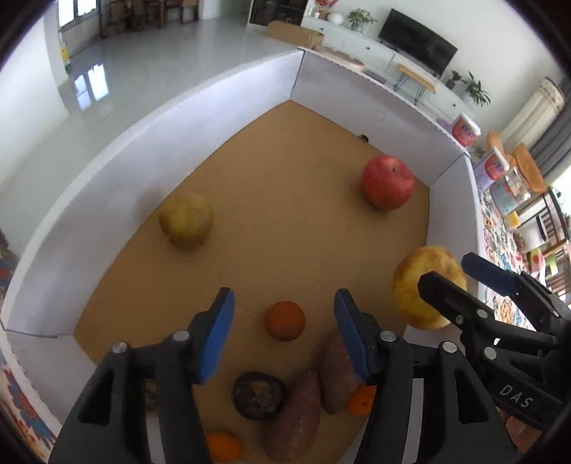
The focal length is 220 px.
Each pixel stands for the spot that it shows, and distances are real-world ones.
Q1. How far do you reckon the point at (328, 386) is from the point at (339, 82)?
A1. 363 mm

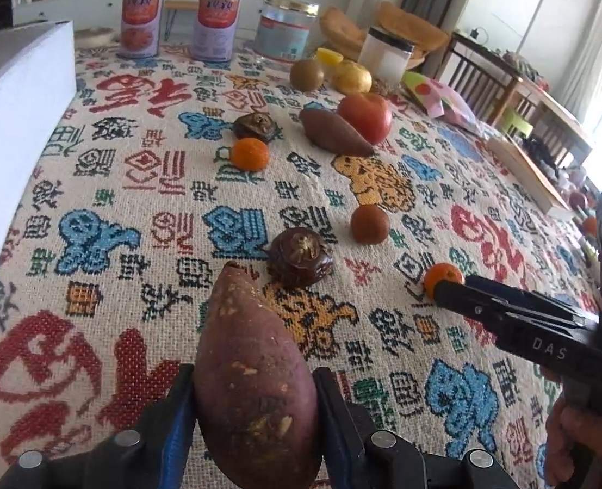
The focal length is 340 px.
Q2. How far do you reckon the point at (360, 386) is from the point at (234, 4)?
A2. 498 mm

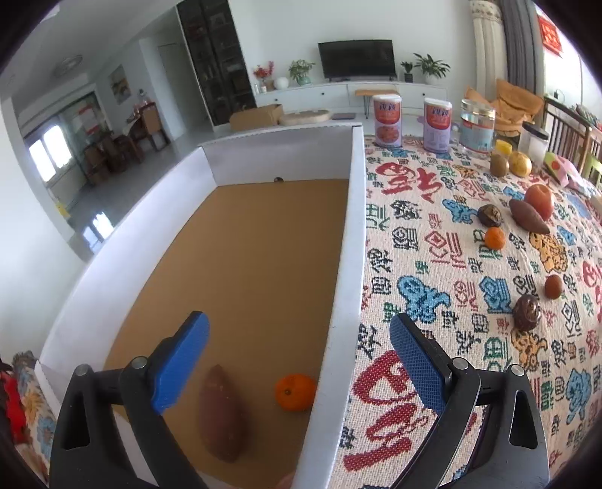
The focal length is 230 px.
Q3. How far do you reckon the point at (235, 58) is from the point at (314, 165)?
A3. 3028 mm

